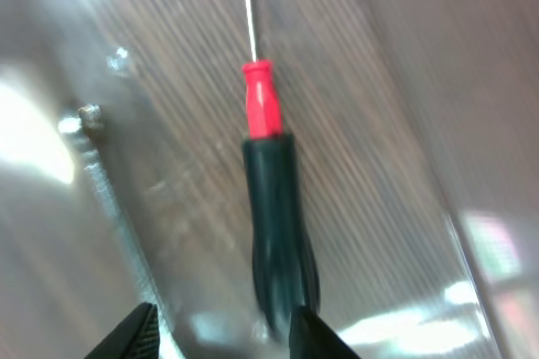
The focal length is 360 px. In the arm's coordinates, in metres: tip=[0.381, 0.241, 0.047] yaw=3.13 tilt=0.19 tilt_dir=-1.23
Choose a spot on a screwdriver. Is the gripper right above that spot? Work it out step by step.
Screwdriver: pixel (286, 275)
Going straight down, the gripper lands at: (233, 246)
Error right in the picture ~ 0.019 m
Error up in the picture ~ -0.004 m
Picture right, in the arm's axes = (cos(yaw), sin(yaw)) = (cos(3.13), sin(3.13)) = (-1.000, 0.012)
Picture up, in the arm's axes = (-sin(yaw), cos(yaw)) = (-0.012, -1.000)
Move = error right * picture right + error up * picture up = 0.019 * (-1.000, 0.012) + (-0.004) * (-0.012, -1.000) = (-0.019, 0.004) m
Target = tip + move = (0.381, 0.241) + (-0.019, 0.004) = (0.362, 0.245) m
Length of the move = sqrt((-0.019)**2 + 0.004**2) = 0.019 m
Lined up (within 0.02 m)? 0.019 < 0.02, so yes
